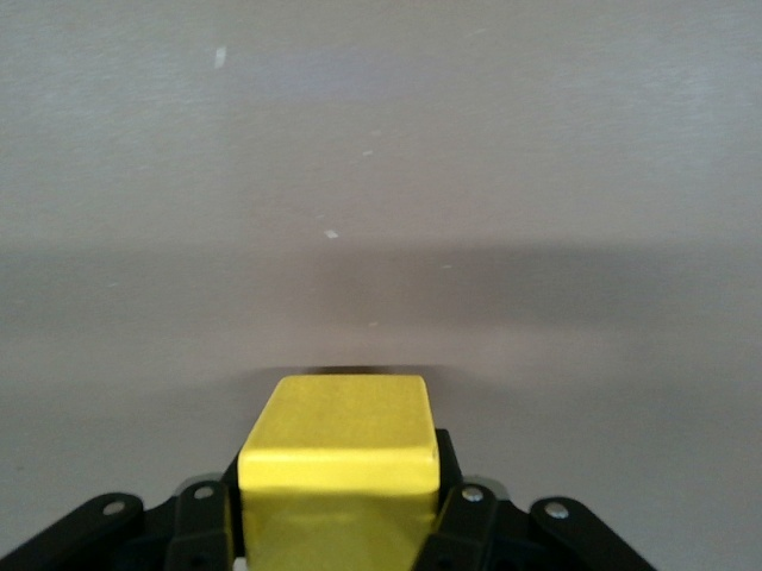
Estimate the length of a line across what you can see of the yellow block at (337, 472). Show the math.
Physical size ≈ 5.0 cm
Opposite edges: (238, 472), (438, 472)
Size in pixels = 438 − 238 = 200 px
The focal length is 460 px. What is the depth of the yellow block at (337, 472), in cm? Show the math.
Depth = focal length × physical size ÷ size in pixels = 460 × 5.0 ÷ 200 = 11.5 cm
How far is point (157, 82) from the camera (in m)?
0.151
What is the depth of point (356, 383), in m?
0.153
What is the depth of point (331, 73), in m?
0.152
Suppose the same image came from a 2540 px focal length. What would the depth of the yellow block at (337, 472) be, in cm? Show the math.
Depth = focal length × physical size ÷ size in pixels = 2540 × 5.0 ÷ 200 = 63.5 cm
